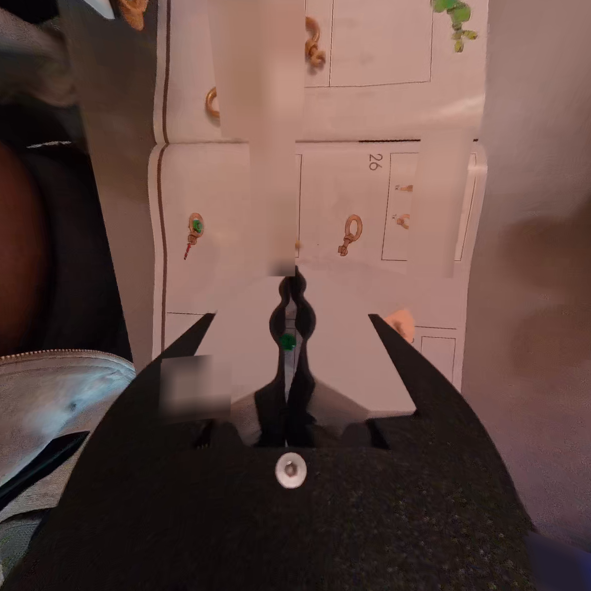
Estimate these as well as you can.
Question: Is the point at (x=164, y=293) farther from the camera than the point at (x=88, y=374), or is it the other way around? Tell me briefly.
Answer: Looks like the point at (x=88, y=374).

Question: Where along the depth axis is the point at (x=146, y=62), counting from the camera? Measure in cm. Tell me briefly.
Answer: About 14.8 centimetres from the camera.

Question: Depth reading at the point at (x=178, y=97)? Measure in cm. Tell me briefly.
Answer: 14.7 centimetres from the camera.

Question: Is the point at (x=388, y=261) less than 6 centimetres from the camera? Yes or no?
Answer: no

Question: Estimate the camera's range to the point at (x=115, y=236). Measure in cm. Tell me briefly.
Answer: Roughly 15.5 centimetres from the viewpoint.

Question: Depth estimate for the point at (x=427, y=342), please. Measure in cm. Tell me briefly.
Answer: Maybe 14.2 centimetres.

